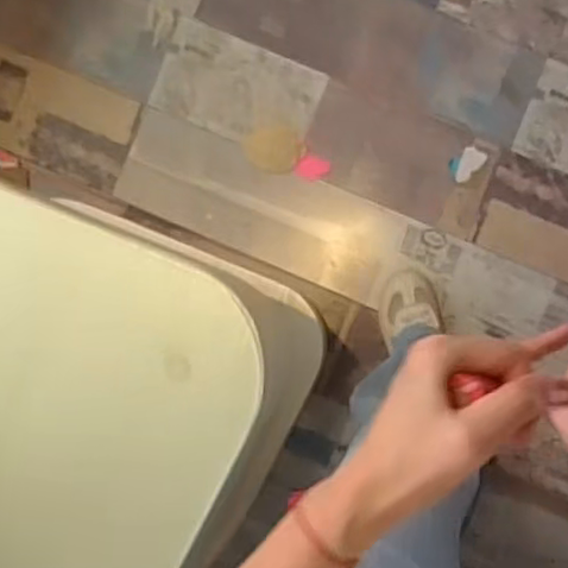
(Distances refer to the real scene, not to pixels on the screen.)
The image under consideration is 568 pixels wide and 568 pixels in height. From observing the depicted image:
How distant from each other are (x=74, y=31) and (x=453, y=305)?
78.9cm

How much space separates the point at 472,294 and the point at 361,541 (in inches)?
37.59

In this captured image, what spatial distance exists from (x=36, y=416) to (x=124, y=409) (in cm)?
10.8

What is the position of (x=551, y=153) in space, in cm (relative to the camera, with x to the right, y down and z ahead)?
(44.6, -21.6, 121.8)

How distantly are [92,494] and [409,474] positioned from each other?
57.4cm

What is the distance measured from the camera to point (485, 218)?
124.4 cm

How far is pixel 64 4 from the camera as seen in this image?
1.346 metres

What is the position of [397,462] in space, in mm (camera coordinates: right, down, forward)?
(54, 84, 349)

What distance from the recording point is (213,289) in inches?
30.31

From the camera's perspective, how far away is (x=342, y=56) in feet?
4.158

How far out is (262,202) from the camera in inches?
51.54

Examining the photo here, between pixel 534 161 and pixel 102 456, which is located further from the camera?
pixel 534 161

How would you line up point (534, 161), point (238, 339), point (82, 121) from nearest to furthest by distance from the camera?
point (238, 339), point (534, 161), point (82, 121)

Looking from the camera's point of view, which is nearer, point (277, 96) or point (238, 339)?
point (238, 339)

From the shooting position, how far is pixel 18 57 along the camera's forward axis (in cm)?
135.9

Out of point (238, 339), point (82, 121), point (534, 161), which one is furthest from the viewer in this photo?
point (82, 121)

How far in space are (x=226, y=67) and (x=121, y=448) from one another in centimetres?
73.0

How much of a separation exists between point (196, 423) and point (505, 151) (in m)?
0.735

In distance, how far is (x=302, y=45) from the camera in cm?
128.4

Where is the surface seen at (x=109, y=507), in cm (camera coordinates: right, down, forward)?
(-18.1, 23.9, 82.6)

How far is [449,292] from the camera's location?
1258 mm

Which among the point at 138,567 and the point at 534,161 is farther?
the point at 534,161

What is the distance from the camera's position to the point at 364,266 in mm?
1273
